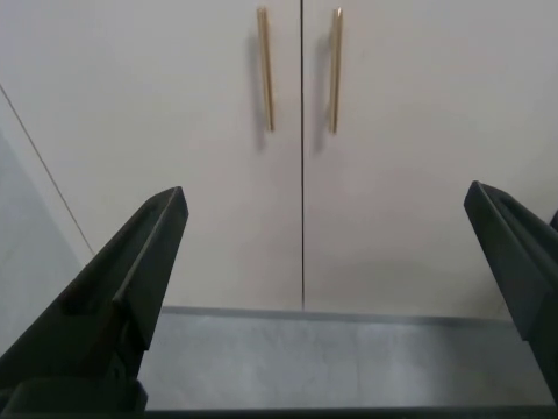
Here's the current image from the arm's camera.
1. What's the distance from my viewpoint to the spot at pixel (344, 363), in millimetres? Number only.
771
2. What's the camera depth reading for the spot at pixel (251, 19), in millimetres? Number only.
404
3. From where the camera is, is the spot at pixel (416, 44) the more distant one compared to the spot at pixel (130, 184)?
No
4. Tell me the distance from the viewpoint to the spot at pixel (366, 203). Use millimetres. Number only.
561
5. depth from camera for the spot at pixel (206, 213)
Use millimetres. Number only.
605
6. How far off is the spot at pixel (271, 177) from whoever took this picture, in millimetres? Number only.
545
